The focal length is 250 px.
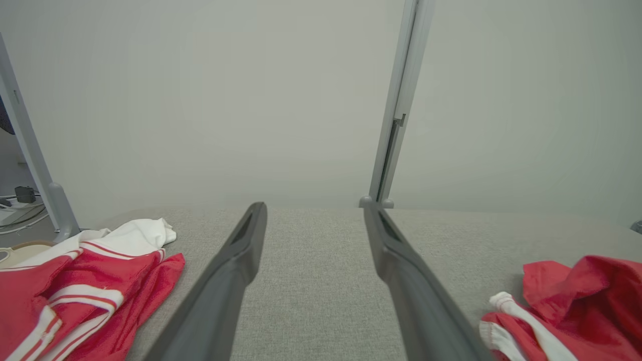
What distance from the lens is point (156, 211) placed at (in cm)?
43.2

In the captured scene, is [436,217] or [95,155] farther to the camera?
[95,155]

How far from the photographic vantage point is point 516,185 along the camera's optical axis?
0.79 metres

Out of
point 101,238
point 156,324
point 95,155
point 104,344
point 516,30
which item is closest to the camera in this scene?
point 104,344

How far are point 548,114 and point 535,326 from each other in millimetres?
762

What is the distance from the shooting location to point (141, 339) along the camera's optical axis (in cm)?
21.1

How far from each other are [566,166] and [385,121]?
0.63 metres

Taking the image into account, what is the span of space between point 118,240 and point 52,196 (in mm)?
732

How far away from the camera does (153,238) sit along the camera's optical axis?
312mm

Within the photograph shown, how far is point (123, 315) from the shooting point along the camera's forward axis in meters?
0.21

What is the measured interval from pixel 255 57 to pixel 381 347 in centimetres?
64.4

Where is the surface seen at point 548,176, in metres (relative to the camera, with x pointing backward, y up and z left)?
(-0.778, 0.049, -0.741)

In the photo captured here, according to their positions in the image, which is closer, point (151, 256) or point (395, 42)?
point (151, 256)

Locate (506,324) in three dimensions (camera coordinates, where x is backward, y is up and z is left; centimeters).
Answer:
(-20.1, -11.2, -15.6)

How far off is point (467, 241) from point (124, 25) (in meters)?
0.85

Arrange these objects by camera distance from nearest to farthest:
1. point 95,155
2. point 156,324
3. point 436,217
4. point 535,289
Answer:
point 156,324 < point 535,289 < point 436,217 < point 95,155

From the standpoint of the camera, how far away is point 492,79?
2.092 feet

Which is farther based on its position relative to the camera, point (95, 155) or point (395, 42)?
point (95, 155)

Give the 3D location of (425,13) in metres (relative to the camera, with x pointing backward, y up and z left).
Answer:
(-0.569, 0.422, -0.247)

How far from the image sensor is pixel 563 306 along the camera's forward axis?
0.678 feet

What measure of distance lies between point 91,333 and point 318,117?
60.9cm

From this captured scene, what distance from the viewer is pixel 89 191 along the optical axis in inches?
28.63

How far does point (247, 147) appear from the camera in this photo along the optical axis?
69.9 cm
